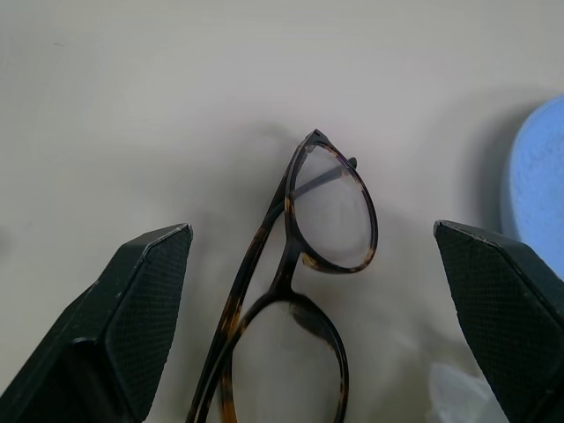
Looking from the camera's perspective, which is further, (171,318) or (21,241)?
(21,241)

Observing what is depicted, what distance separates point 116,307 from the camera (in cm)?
6.0

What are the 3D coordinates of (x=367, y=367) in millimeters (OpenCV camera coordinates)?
(32, 55, 122)

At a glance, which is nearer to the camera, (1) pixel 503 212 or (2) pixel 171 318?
(2) pixel 171 318

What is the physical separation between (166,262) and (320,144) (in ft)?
0.339

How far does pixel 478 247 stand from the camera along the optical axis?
79mm

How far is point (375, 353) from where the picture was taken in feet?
0.407

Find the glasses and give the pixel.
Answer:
(286,264)

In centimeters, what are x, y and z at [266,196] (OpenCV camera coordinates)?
(-0.5, -0.6, 14.7)

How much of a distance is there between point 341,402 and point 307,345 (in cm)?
2.1

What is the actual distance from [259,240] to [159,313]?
0.217ft

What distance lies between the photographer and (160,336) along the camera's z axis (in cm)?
7.6

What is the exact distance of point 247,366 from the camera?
4.55 inches

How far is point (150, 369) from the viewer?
7.0cm

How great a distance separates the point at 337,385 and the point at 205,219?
0.077 metres

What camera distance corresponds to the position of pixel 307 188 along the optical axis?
152 millimetres

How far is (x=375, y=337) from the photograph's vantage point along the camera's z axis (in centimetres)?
12.6
